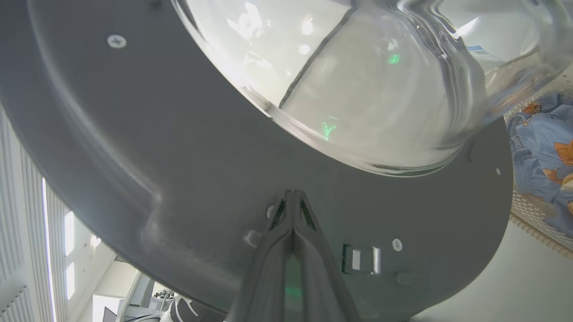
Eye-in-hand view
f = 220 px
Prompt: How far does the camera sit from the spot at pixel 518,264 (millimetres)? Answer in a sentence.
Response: The estimated depth of the spot at pixel 518,264 from the camera is 364 millimetres.

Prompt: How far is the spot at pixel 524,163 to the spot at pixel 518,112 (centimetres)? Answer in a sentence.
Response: The actual distance between the spot at pixel 524,163 and the spot at pixel 518,112 is close to 8.9 centimetres.

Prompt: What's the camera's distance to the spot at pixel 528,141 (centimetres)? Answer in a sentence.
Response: The estimated depth of the spot at pixel 528,141 from the camera is 33.5 centimetres.

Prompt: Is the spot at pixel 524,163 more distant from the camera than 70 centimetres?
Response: no

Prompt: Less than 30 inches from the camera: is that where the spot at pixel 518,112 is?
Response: yes

